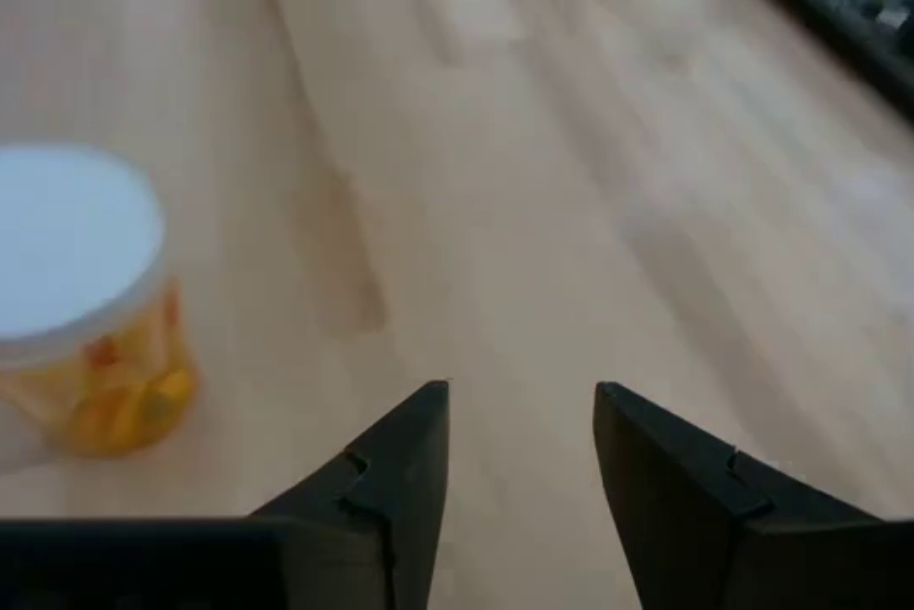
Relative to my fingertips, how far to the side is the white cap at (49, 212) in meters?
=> left 0.086 m
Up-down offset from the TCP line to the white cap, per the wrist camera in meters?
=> up 0.038 m
